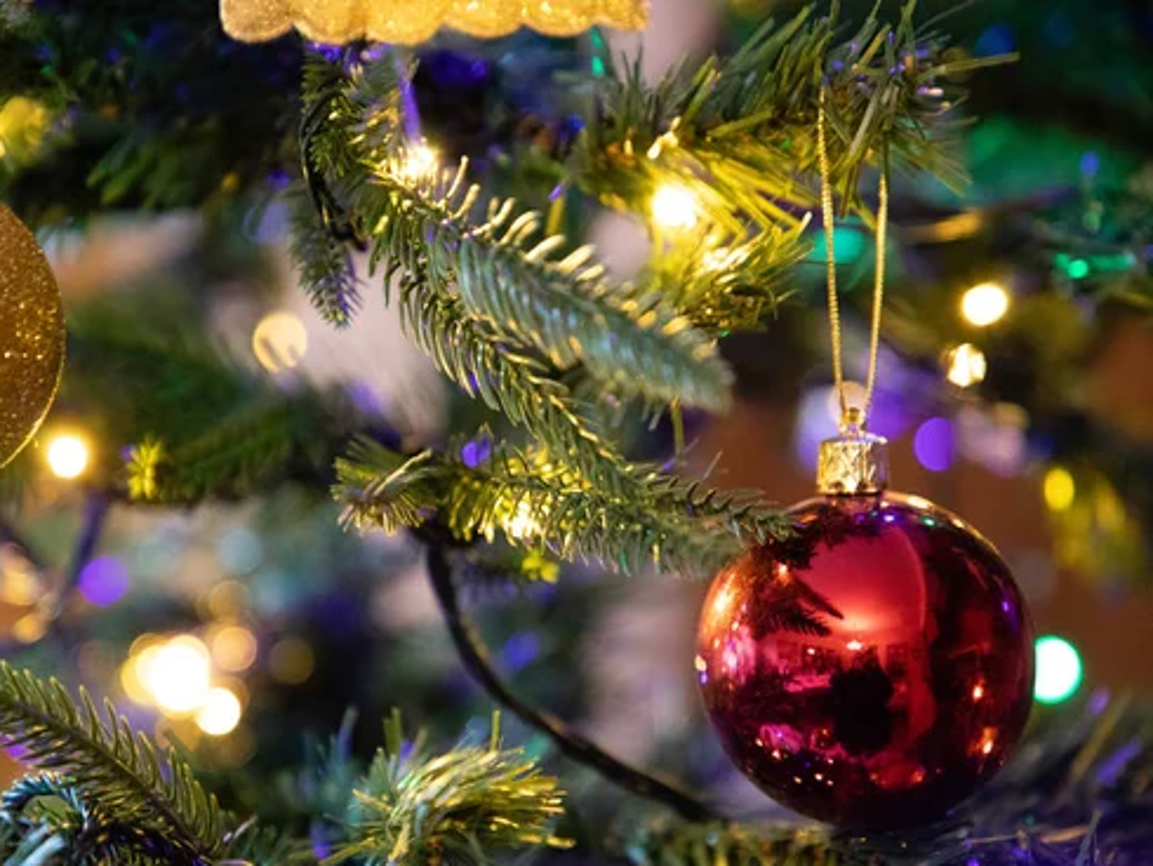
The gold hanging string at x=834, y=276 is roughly 0.011 m across.
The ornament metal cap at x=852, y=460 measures 0.012 m across.
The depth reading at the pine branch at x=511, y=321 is 0.327 m.
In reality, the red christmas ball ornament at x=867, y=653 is 0.058 m wide.
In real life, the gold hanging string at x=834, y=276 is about 0.063 m long.
